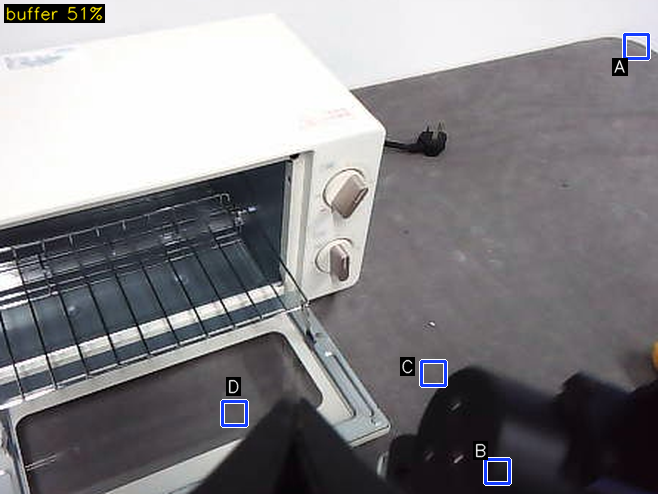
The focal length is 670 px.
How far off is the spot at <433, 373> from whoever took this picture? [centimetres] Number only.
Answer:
60.9
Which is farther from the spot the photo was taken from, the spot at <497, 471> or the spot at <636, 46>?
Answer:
spot at <636, 46>
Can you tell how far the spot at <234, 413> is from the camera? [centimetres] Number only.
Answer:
55.9
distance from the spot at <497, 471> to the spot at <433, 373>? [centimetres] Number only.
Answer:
36.4
